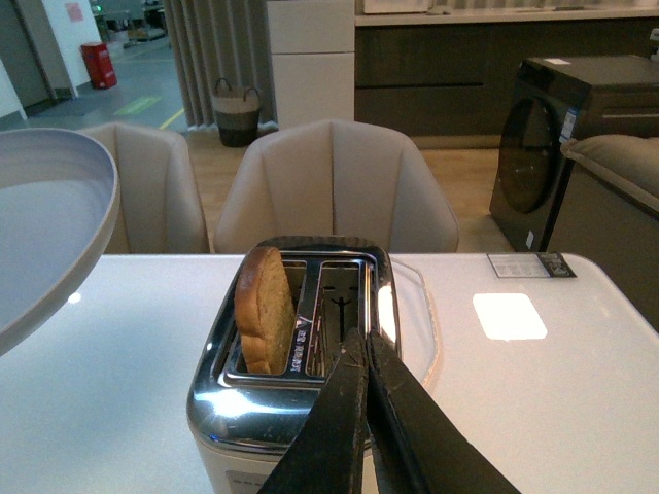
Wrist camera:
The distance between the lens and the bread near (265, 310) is 31.8 cm.
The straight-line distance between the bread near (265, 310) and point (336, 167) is 64.8 cm.
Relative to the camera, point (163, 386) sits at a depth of 52.2 cm.
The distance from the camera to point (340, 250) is 42.2 cm.
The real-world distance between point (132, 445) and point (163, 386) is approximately 8.0 cm.
